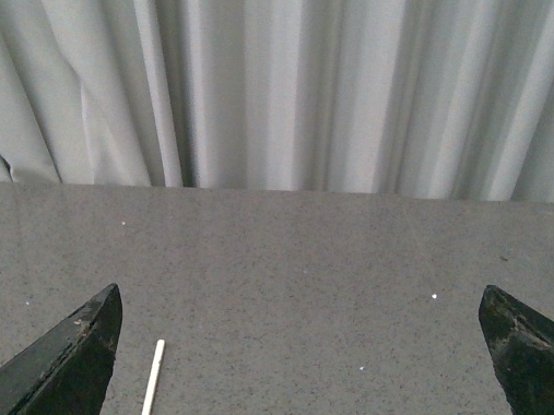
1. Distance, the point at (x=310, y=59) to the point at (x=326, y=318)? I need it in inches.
Roughly 14.3 in in a straight line.
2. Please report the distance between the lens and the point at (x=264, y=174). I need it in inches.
Depth: 29.2 in.
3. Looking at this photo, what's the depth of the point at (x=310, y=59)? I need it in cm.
62.5 cm from the camera.
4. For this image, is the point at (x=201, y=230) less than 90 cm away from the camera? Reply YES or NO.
YES.
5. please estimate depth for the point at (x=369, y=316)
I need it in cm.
Its depth is about 48.7 cm.
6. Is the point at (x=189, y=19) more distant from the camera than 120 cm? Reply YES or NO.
NO.
